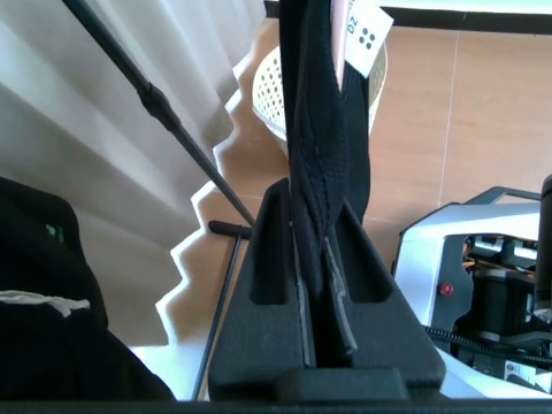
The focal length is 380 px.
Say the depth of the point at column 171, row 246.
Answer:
Roughly 119.8 cm.
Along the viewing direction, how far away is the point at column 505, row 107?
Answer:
Approximately 135.0 cm.
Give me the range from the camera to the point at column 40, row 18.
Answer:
Around 60.3 cm.
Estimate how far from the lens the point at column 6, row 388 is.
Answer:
Depth: 30.7 cm.
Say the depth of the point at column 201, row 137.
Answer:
It's 115.2 cm away.
